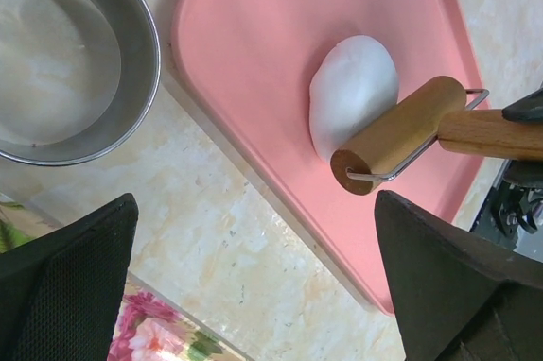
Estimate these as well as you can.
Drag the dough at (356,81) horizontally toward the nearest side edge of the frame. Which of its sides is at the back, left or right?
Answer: left
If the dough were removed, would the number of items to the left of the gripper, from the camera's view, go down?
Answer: no
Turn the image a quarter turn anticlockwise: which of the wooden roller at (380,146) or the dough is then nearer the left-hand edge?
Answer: the dough
